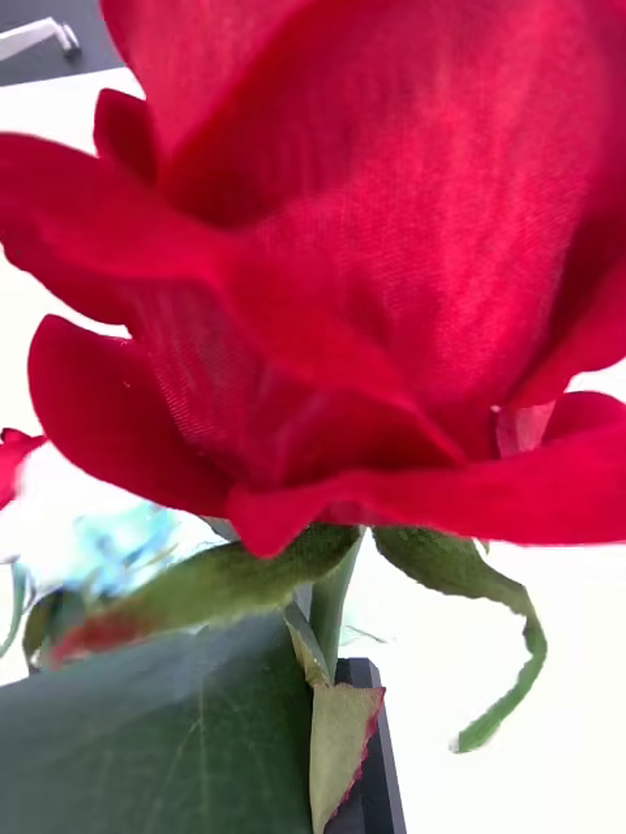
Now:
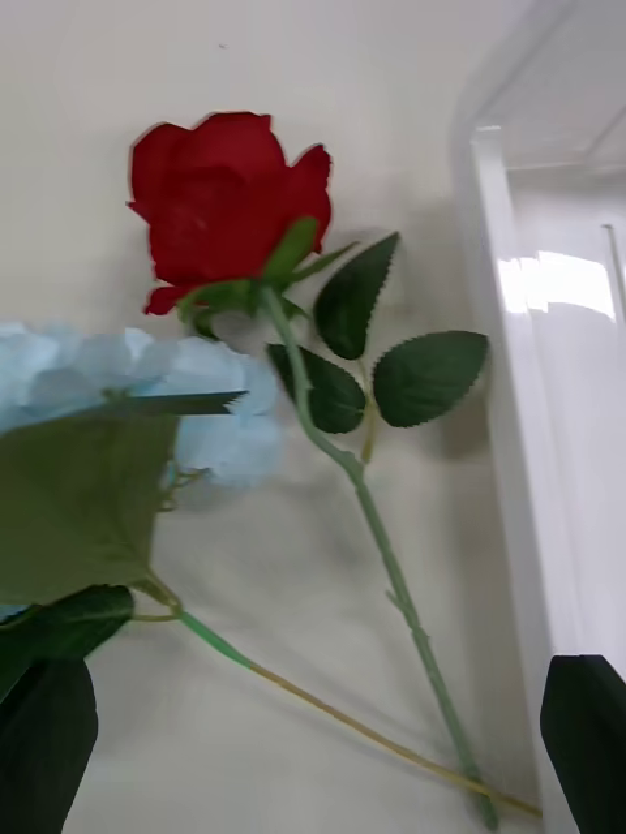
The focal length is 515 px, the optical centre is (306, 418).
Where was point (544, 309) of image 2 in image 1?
out of view
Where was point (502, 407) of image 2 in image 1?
out of view
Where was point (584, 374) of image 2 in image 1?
out of view
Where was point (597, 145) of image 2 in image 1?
out of view
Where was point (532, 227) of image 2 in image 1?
out of view
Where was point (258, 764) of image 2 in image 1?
out of view
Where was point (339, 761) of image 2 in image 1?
out of view
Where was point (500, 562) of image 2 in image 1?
out of view
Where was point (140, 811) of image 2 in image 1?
out of view
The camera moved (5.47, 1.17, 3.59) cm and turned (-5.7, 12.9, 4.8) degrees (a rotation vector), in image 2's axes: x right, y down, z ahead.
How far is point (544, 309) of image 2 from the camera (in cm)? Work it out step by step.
Same point in image 1: out of view, so can't triangulate
Estimated depth: about 24.0 cm
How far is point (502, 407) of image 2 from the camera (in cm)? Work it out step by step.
Same point in image 1: out of view, so can't triangulate
Estimated depth: about 20.3 cm
